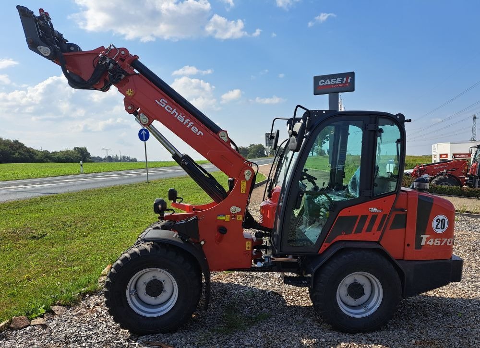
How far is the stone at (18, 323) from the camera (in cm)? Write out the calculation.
Opposite edges: (9, 325), (30, 322)
True size ≈ 23.5 cm
Apparent size = √((30 - 9)² + (325 - 322)²) = 21 px
Focal length ≈ 320 px
Depth = focal length × true size / apparent size = 320 × 23.5 / 21 = 358.1 cm
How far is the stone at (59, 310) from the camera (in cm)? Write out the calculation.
Opposite edges: (50, 308), (66, 309)
True size ≈ 20.6 cm
Apparent size = √((66 - 50)² + (309 - 308)²) = 16 px
Depth = focal length × true size / apparent size = 320 × 20.6 / 16 = 412.0 cm
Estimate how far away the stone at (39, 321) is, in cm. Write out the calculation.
Opposite edges: (30, 322), (45, 321)
True size ≈ 17.4 cm
Apparent size = √((45 - 30)² + (322 - 321)²) = 15 px
Depth = focal length × true size / apparent size = 320 × 17.4 / 15 = 371.2 cm
